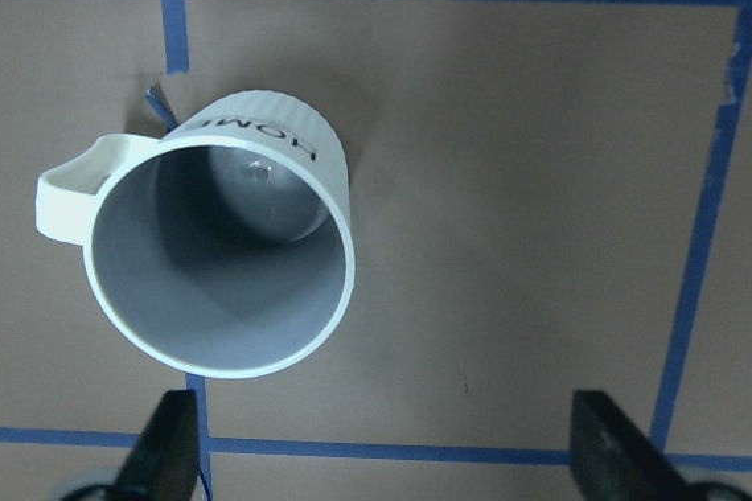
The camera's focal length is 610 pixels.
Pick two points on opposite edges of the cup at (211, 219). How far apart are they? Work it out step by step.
Actual size ≈ 8.3 cm
Edges: (159, 139), (302, 359)
Size in pixels = √((302 - 159)² + (359 - 139)²) = 262 px
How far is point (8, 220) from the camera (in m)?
0.294
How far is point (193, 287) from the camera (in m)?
0.245
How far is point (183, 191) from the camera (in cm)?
27.4
